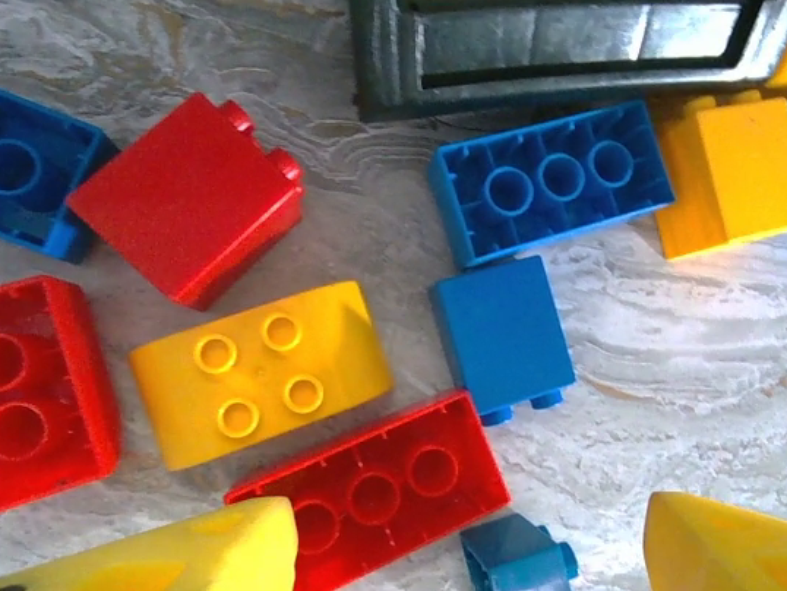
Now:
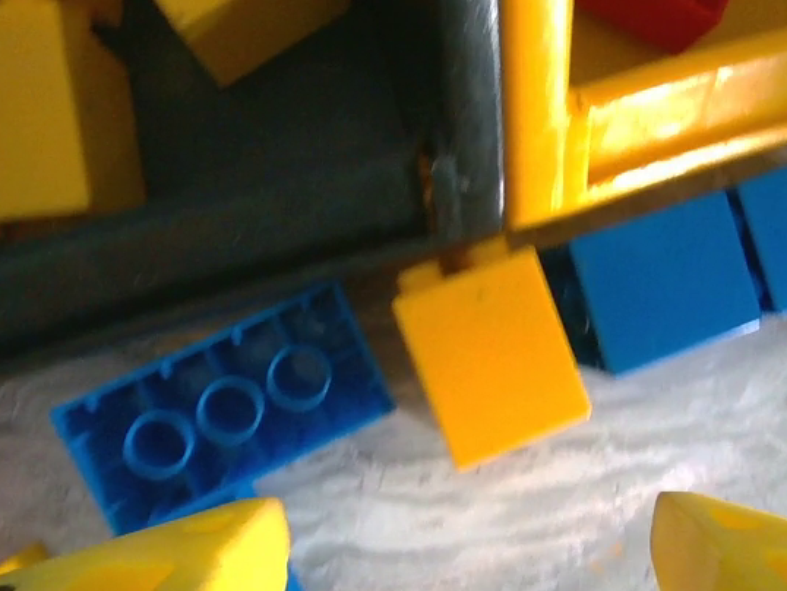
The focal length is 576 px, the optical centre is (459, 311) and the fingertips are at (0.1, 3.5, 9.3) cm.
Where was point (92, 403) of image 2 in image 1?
[464, 152]
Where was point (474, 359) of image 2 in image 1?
[746, 163]
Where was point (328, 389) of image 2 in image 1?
[629, 178]
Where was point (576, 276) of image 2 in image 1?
out of view
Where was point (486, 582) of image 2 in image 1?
[686, 389]
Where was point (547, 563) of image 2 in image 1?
[733, 382]
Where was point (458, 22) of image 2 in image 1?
out of view
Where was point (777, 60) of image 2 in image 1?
out of view
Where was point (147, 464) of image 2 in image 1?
[497, 206]
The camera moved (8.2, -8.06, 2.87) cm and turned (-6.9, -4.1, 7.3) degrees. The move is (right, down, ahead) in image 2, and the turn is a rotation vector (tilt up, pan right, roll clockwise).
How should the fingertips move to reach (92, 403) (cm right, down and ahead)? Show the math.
Same point in image 1: (464, 152)
Lens distortion: small
Without the rotation = (464, 152) rotated by (6.9, 4.1, -7.3) degrees = (481, 72)
Parallax in x = 481 - 92 = 389 px
Pixels from centre = 481 - 459 = 22 px
Depth = (focal length * move right - pixels from centre * move ahead) / parallax = (576 * 8.2 - 22 * 2.87) / 389 = (4723.2 - 63.14) / 389 = 4660.06 / 389 = 12.0 cm
Right of the camera = (x - centre x) * depth / focal length = (92 - 459) * 12.0 / 576 = -7.6 cm
Down from the camera = (y - centre y) * depth / focal length = (403 - 311) * 12.0 / 576 = 1.9 cm
From the fingertips = (right, down, depth) - fingertips = (-7.6, 1.9, 12.0) - (0.1, 3.5, 9.3) = (-7.7, -1.6, 2.7) cm
Between the fingers? no
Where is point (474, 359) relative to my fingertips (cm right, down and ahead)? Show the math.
Same point in image 1: (746, 163)
Lens distortion: small
Without the rotation = (746, 163) rotated by (6.9, 4.1, -7.3) degrees = (786, 37)
Parallax in y = 37 - 359 = -322 px
Pixels from centre = 37 - 311 = -274 px
Depth = (focal length * move down - pixels from centre * move ahead) / parallax = (576 * (-8.06) - (-274) * 2.87) / (-322) = (-4642.56 - (-786.38)) / (-322) = -3856.18 / (-322) = 12.0 cm
Right of the camera = (x - centre x) * depth / focal length = (474 - 459) * 12.0 / 576 = 0.3 cm
Down from the camera = (y - centre y) * depth / focal length = (359 - 311) * 12.0 / 576 = 1.0 cm
From the fingertips = (right, down, depth) - fingertips = (0.3, 1.0, 12.0) - (0.1, 3.5, 9.3) = (0.2, -2.5, 2.7) cm
Between the fingers? no
